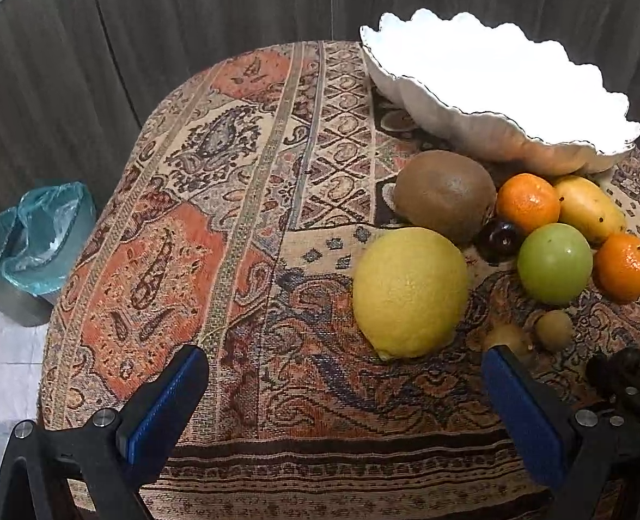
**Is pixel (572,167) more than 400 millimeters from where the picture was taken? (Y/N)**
N.

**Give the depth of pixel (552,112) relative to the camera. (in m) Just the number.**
0.279

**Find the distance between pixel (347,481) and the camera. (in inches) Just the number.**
5.0

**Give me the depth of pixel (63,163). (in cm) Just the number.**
57.7

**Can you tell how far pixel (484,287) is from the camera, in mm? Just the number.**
181

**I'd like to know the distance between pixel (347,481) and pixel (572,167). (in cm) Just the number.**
24.2

